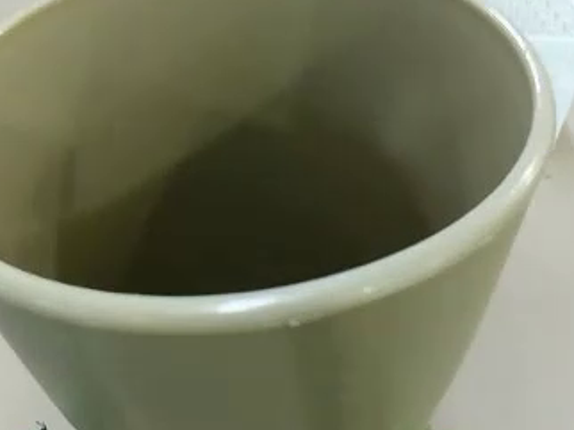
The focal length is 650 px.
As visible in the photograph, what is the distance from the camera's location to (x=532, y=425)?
8.18 inches

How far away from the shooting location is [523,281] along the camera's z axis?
25.4 cm

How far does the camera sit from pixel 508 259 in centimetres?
26.2

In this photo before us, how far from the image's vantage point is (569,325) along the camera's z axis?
0.237 m

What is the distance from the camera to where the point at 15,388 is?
0.738ft
